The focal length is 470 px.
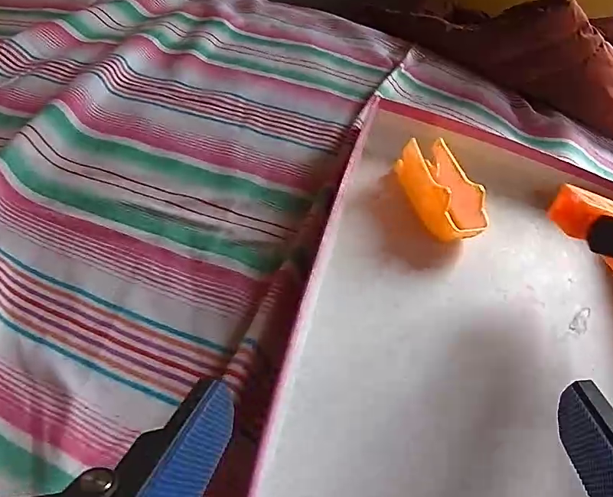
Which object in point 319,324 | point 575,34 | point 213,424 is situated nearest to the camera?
point 213,424

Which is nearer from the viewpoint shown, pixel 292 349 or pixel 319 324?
pixel 292 349

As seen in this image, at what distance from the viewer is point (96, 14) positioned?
1.226 feet

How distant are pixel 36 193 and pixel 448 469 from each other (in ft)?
0.840

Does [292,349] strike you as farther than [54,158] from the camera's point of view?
No

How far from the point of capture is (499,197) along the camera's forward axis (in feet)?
0.932

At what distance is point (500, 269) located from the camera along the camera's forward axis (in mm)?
243

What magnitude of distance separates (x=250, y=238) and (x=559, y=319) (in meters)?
0.170

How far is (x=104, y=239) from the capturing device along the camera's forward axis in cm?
22.7

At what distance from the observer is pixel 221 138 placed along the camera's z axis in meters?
0.292

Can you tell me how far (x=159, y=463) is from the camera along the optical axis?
0.266ft

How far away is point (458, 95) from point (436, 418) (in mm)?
294

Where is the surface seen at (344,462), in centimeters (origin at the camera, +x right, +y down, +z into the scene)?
(1.2, 8.1, 16.5)

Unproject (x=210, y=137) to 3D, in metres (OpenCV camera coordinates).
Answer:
(-0.063, -0.070, 0.291)

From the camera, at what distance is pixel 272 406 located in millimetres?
148

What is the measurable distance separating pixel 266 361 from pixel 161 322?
0.056m

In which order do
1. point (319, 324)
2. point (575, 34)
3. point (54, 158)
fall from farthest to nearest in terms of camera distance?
point (575, 34), point (54, 158), point (319, 324)

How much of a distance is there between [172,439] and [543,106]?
0.436 m

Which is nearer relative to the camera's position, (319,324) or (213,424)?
(213,424)

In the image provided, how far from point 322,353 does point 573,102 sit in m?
0.357

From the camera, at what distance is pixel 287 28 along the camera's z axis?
16.32 inches

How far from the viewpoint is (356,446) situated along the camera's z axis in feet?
0.558

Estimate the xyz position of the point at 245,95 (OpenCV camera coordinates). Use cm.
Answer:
(-4.7, -10.9, 32.5)
